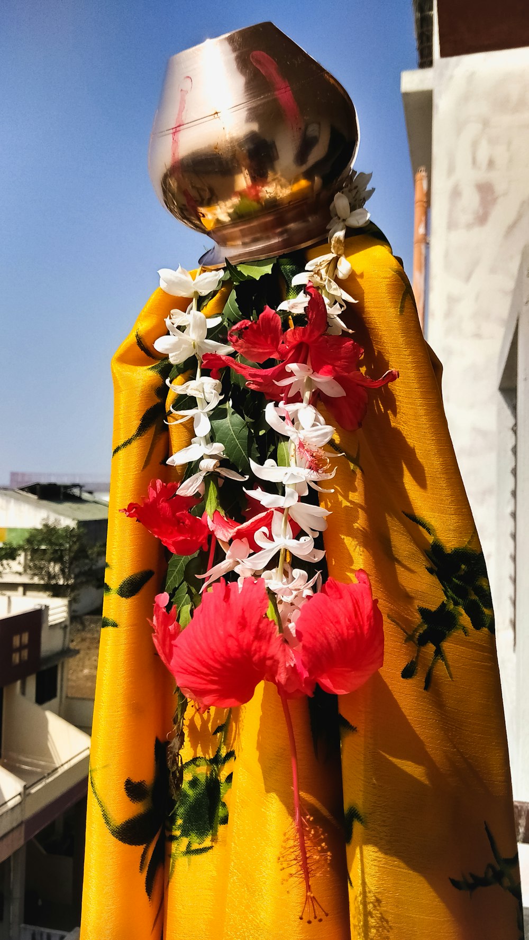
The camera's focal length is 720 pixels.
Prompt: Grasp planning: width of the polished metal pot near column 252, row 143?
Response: Looks like 112 millimetres.

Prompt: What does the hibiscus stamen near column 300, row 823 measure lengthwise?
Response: close to 111 millimetres

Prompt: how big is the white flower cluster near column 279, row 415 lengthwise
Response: About 221 millimetres, I think.

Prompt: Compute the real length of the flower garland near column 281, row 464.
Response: It measures roughly 352 millimetres.

